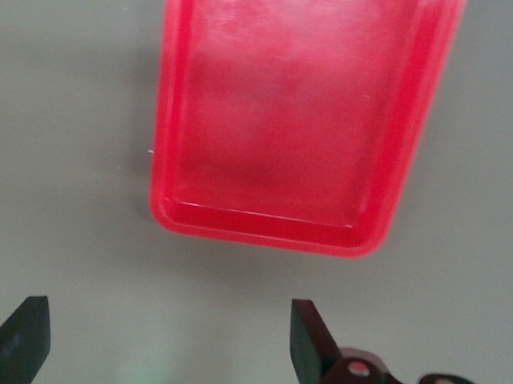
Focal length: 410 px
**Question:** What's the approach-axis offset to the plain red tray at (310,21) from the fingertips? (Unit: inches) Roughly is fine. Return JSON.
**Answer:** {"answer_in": 10}

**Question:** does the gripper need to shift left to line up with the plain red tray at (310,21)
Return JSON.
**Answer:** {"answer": false}

